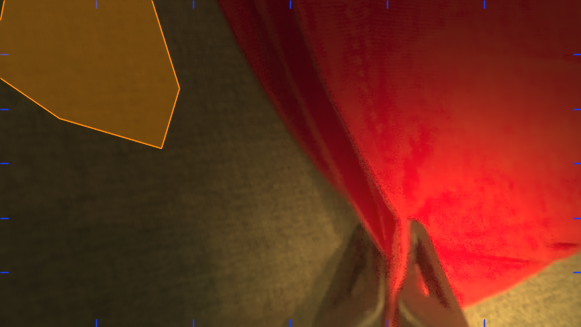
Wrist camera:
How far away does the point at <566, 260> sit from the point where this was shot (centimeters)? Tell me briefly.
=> Estimated at 9.9 cm.
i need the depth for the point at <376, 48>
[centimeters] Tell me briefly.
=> 9.4 cm, roughly.
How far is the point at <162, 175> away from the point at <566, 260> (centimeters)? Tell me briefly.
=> Approximately 8.7 cm.
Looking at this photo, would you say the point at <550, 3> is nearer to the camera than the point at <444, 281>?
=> No
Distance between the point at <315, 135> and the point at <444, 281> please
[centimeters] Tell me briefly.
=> Close to 3.5 cm.
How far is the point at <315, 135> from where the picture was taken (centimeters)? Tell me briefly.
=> Depth: 9.0 cm.
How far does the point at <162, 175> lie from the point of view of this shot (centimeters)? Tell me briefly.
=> Somewhere near 8.5 cm.
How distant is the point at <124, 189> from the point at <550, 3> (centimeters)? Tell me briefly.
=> About 9.4 cm, straight-line.
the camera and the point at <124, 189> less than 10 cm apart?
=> Yes
